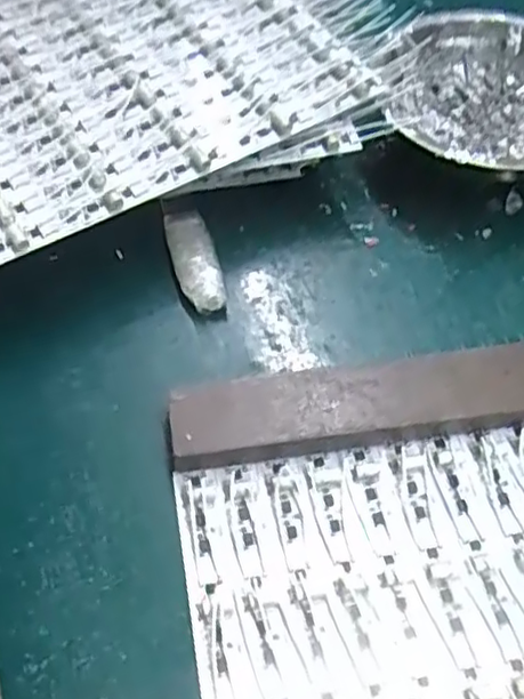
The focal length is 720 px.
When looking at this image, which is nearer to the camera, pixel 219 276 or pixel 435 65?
pixel 219 276

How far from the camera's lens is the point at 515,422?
31.6 cm

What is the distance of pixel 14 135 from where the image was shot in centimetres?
36.0

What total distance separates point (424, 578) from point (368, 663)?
1.58 inches

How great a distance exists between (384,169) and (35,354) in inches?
8.48

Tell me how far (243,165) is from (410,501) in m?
0.179

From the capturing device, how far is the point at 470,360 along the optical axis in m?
0.326

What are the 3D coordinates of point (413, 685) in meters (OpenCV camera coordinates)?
(0.055, 0.122, 0.258)

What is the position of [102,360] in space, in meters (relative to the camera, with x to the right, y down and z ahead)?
(-0.077, 0.006, 0.344)

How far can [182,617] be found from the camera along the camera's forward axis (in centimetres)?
27.2

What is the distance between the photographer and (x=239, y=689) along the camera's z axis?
0.846 ft

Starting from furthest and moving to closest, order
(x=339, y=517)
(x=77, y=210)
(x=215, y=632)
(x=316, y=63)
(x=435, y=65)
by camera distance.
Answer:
(x=435, y=65) → (x=316, y=63) → (x=77, y=210) → (x=339, y=517) → (x=215, y=632)

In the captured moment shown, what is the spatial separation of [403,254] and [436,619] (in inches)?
7.32

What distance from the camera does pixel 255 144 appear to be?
1.161 feet

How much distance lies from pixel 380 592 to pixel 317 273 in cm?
16.3

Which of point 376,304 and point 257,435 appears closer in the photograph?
point 257,435

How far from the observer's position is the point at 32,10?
1.340 ft

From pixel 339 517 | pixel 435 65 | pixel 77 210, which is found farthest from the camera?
pixel 435 65

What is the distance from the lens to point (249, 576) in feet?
0.920

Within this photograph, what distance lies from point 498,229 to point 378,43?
0.380 ft

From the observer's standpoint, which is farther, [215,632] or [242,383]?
[242,383]

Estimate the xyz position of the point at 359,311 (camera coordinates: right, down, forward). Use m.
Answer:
(0.047, -0.018, 0.357)

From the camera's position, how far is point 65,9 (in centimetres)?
40.3
